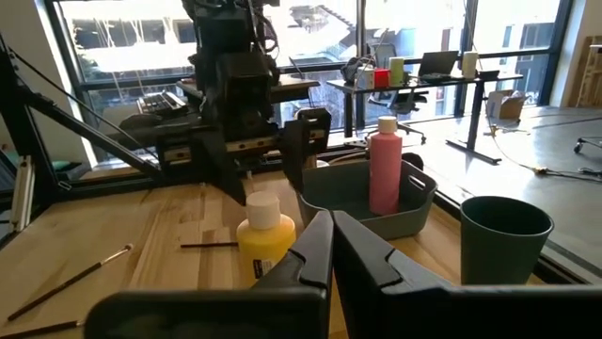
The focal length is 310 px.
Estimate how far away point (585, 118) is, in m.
4.034
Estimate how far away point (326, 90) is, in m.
3.489
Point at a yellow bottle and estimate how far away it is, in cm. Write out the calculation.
Location: (266, 235)
Edge pixels: (237, 241), (294, 234)
Size in the image = sqrt((294 - 237)^2 + (241 - 234)^2) = 57 px
Actual size ≈ 4.7 cm
Distance = focal length * actual size / size in the image = 310 * 4.7 / 57 = 25.6 cm
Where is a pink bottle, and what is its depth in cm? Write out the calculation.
Location: (386, 141)
Edge pixels: (369, 165), (399, 166)
Size in the image = sqrt((399 - 369)^2 + (166 - 165)^2) = 30 px
Actual size ≈ 4.7 cm
Distance = focal length * actual size / size in the image = 310 * 4.7 / 30 = 48.6 cm
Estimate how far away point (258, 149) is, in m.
0.329
